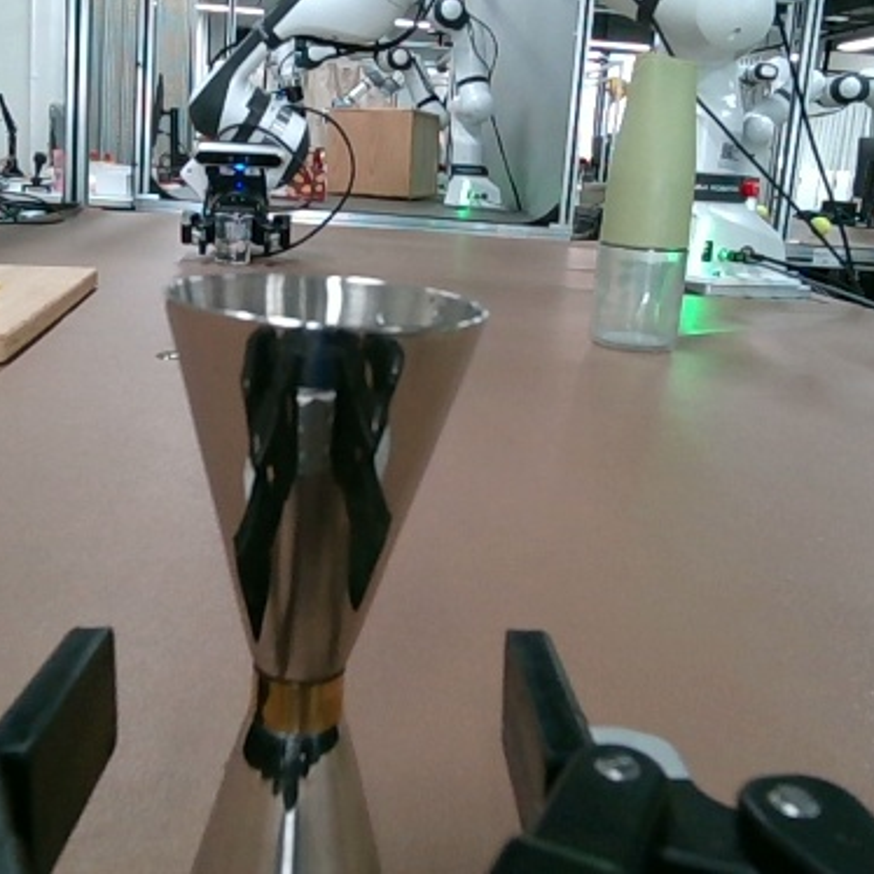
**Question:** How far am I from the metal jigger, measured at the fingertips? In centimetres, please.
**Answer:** 7.7

